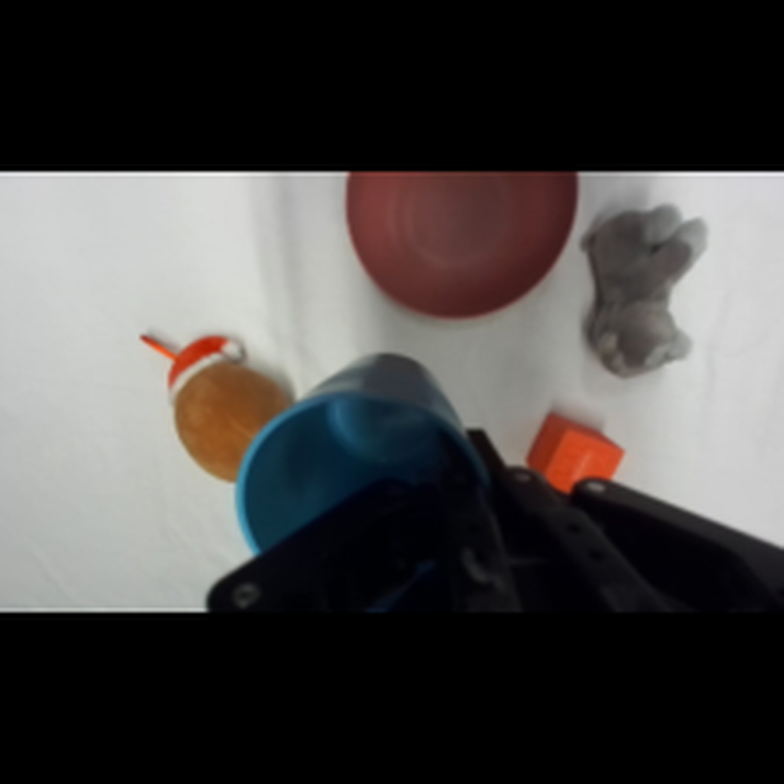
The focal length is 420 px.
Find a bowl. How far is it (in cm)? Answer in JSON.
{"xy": [460, 236], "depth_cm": 38.4}
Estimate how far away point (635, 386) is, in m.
0.406
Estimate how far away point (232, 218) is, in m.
0.396
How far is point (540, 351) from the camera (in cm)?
40.5
